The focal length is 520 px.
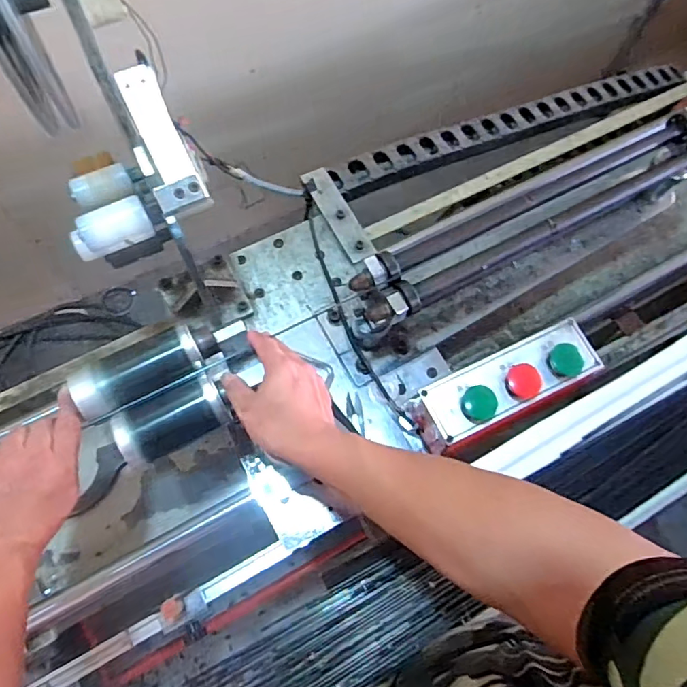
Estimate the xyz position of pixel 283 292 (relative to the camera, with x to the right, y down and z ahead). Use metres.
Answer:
(-0.084, -0.071, 0.730)

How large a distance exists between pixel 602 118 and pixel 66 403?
3.411 ft

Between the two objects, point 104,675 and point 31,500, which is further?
point 104,675

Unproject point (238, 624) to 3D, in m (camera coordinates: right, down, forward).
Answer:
(-0.255, 0.681, 1.262)

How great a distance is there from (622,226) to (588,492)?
1.395ft

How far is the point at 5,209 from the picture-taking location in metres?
1.078

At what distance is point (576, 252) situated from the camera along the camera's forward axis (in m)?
0.764

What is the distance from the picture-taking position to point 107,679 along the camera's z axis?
3.772ft

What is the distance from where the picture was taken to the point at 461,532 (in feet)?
1.103

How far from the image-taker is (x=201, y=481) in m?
0.731

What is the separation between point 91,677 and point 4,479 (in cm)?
96.2

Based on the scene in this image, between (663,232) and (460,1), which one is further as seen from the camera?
(460,1)

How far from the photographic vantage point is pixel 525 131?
937mm

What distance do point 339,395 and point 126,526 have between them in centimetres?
33.6

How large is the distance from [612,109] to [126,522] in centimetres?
111.1

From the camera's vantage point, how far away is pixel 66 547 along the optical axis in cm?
68.8

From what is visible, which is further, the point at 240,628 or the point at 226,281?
the point at 240,628

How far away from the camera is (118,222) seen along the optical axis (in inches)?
18.90

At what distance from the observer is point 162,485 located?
71.8cm

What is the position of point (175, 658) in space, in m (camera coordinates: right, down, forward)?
(-0.394, 0.742, 1.226)

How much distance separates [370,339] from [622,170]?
43.7 centimetres

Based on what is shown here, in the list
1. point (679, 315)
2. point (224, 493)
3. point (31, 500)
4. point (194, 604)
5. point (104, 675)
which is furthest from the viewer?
point (104, 675)

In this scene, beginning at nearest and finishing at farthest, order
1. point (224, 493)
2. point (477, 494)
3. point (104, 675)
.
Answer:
point (477, 494) < point (224, 493) < point (104, 675)
